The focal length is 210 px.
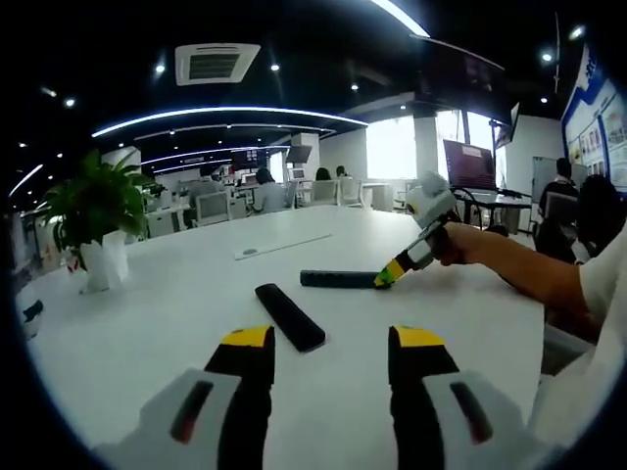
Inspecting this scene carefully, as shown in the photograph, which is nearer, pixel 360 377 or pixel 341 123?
pixel 360 377

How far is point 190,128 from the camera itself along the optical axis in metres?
3.795

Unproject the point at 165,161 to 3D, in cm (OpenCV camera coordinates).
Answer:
(-512.2, -243.2, 465.1)

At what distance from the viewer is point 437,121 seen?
3.809m

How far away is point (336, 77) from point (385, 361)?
13.299ft

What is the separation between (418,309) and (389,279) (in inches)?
2.56

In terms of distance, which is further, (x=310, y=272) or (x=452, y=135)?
(x=452, y=135)

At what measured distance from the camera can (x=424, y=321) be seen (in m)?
0.224

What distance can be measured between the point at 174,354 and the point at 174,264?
1.170ft

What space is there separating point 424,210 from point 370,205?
4.676 m

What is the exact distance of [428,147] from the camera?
4.138 m

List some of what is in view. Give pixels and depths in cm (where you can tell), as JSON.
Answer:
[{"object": "smooth white table", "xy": [177, 293], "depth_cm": 30.3}, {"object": "leafy potted plant", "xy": [96, 217]}, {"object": "laser pointer", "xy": [338, 278], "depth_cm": 32.7}]

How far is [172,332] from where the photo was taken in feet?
0.662

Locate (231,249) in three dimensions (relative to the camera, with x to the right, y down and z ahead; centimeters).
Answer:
(-27.4, 3.2, 54.6)

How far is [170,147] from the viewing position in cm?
456.3

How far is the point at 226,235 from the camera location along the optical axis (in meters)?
0.707

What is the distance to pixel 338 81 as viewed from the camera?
3038 millimetres

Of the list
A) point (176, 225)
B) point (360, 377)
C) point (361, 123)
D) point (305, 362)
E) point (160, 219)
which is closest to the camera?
point (360, 377)
